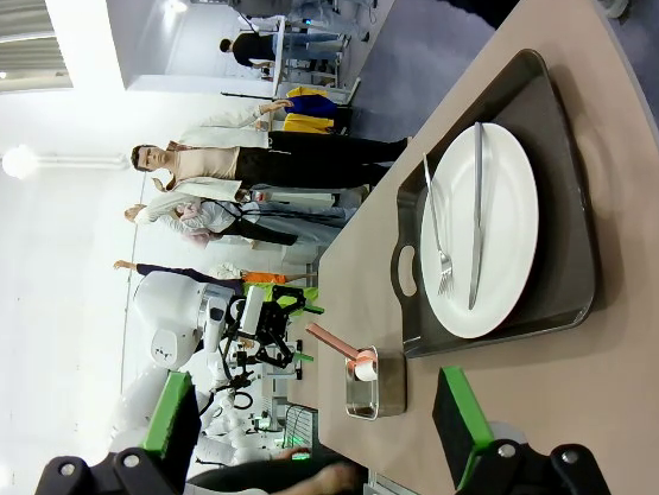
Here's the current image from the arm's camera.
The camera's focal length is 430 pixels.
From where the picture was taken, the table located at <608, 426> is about 28.3 cm away.
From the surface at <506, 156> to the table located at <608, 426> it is 29.8 cm.
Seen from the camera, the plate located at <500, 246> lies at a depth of 45.3 cm.
